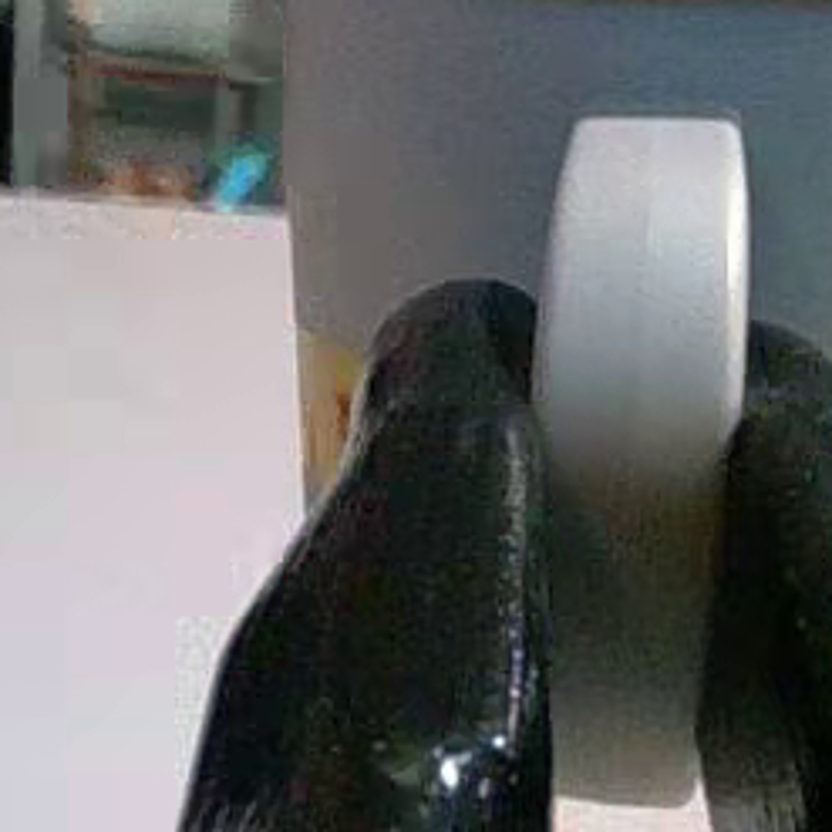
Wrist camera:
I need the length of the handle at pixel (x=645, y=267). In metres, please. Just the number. 0.04
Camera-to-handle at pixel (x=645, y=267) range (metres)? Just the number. 0.08
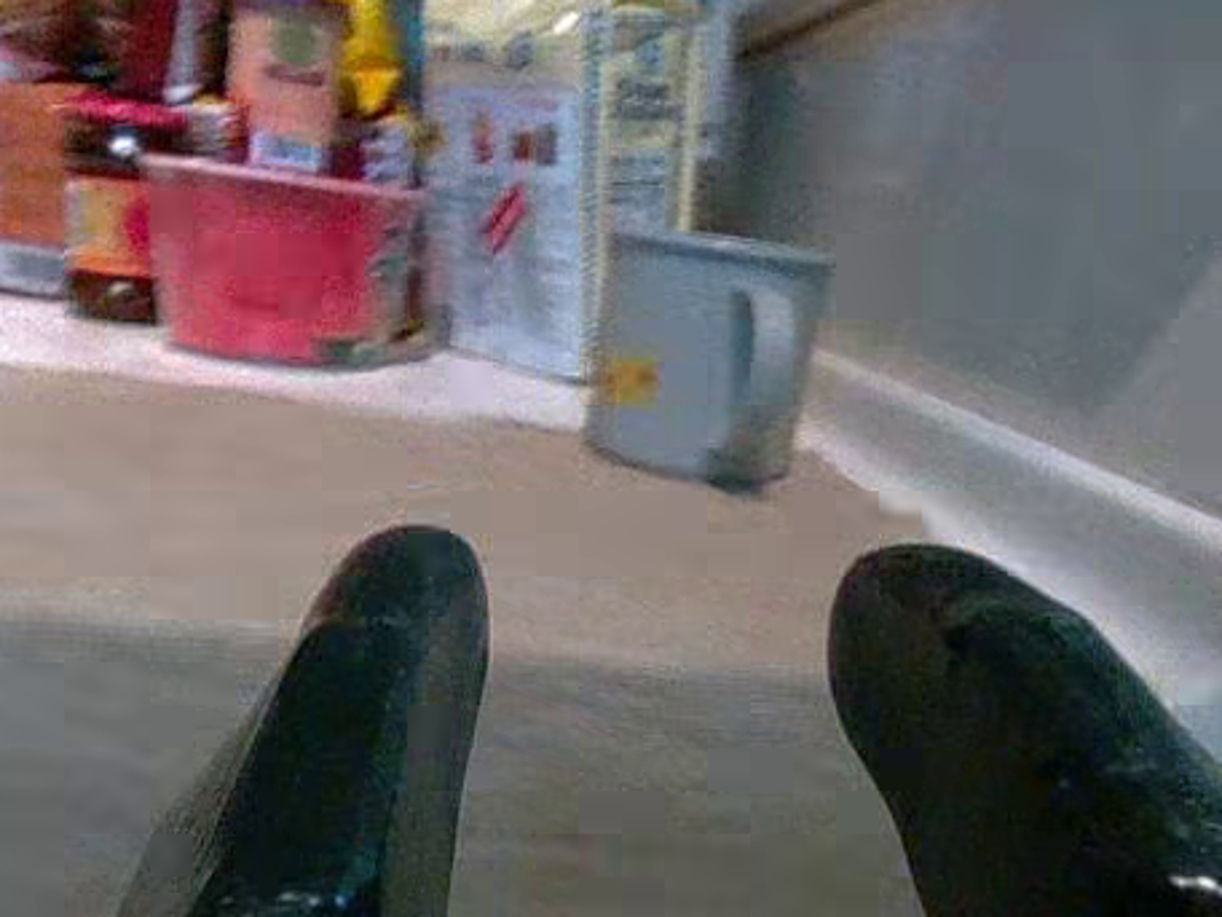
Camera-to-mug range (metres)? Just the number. 0.35
